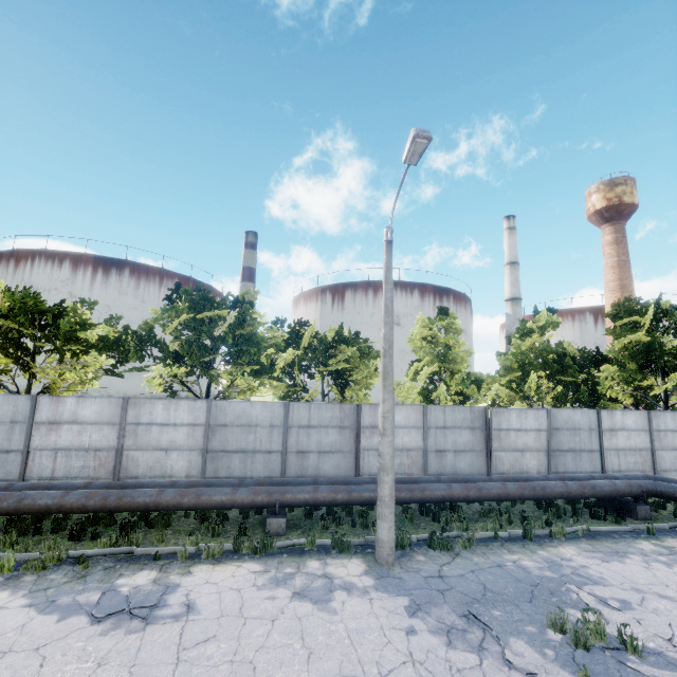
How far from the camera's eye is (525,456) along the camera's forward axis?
14789 mm

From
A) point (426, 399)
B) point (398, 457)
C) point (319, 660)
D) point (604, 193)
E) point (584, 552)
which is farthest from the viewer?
point (604, 193)

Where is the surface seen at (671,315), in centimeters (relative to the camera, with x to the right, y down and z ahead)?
(1877, -128, 1909)

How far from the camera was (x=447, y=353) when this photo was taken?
680 inches

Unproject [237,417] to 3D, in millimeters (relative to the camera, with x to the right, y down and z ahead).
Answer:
(-3826, 2985, 12820)

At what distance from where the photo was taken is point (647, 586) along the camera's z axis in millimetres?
7844

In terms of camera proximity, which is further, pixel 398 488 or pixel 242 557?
pixel 398 488

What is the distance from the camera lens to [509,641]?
5871 millimetres

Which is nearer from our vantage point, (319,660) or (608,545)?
(319,660)

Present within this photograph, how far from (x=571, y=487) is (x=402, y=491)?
245 inches

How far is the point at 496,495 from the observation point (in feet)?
36.8

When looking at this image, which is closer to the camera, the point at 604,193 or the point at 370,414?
the point at 370,414

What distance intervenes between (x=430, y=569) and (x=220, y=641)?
497 cm

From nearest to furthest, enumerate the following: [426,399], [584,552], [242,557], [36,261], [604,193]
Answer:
[242,557] → [584,552] → [426,399] → [604,193] → [36,261]

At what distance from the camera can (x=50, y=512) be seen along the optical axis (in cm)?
895

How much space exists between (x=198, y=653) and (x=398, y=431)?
9853 millimetres

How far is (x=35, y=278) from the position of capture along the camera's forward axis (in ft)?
225

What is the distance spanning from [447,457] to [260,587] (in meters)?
9.38

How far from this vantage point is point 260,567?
812 cm

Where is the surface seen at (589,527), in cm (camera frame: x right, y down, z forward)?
(811, 610, 1093)

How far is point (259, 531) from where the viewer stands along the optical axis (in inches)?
399

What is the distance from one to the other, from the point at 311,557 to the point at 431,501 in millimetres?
4282

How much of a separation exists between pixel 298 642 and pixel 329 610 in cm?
100
